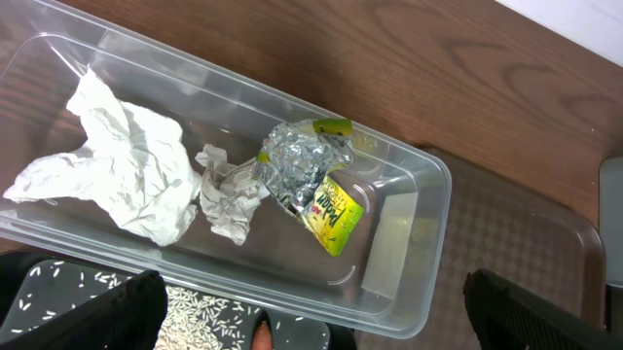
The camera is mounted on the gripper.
The estimated depth of the spot at column 10, row 226 from the camera is 19.9 centimetres.
Measured from the camera, the spot at column 602, row 284 is 38.2 centimetres away.
distance from the spot at column 10, row 226 to the spot at column 384, row 179 is roughly 27.8 centimetres
Measured from the camera, the farther of the spot at column 384, row 98 and the spot at column 259, row 148 is the spot at column 384, row 98.
The spot at column 143, row 208 is at a depth of 24.8 centimetres.
